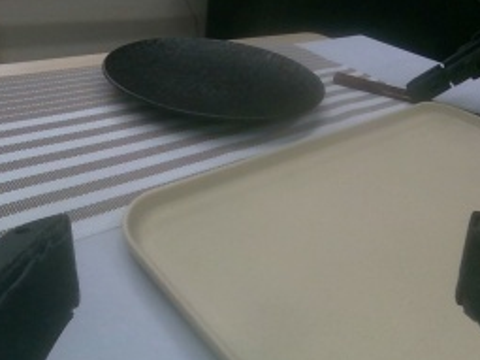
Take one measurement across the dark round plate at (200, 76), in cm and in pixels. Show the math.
Physical size ≈ 20.5 cm
Opposite edges: (104, 63), (322, 94)
Size in pixels = √((322 − 104)² + (94 − 63)²) = 220 px
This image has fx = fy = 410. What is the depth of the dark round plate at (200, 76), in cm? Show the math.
Depth = focal length × physical size / size in pixels = 410 × 20.5 / 220 = 38.2 cm
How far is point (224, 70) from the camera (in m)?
0.44
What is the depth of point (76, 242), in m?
0.22
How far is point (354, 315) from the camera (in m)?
0.20
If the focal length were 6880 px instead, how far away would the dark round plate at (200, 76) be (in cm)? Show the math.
Depth = focal length × physical size / size in pixels = 6880 × 20.5 / 220 = 641.1 cm
